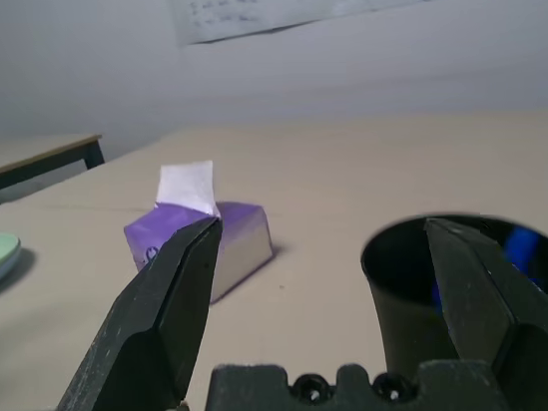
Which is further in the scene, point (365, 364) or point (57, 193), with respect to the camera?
point (57, 193)

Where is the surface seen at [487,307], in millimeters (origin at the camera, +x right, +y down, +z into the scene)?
(46, 22, 85)

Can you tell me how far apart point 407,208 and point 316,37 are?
1027mm

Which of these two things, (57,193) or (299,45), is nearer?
(57,193)

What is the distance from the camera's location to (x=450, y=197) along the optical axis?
485mm

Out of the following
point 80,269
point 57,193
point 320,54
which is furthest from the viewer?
point 320,54

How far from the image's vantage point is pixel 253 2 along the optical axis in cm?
136.4

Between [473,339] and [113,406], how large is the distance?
0.077m

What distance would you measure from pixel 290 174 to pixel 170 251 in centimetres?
57.8

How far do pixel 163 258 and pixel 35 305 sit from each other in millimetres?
386

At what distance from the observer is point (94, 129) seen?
1958mm

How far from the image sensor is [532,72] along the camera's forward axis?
1.117m

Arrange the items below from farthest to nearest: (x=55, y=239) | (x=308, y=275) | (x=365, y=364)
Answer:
1. (x=55, y=239)
2. (x=308, y=275)
3. (x=365, y=364)

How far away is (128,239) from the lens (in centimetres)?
40.5

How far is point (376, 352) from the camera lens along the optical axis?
0.898ft

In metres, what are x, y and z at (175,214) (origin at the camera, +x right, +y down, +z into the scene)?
(-0.100, 0.009, 0.400)

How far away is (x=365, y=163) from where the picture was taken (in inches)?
26.04

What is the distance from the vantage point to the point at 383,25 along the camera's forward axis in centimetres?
122.3

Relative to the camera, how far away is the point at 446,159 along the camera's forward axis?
619 mm

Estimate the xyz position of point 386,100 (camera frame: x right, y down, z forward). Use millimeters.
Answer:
(382, -358, 1321)

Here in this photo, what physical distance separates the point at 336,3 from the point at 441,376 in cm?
138.6

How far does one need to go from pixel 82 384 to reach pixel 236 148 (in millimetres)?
863
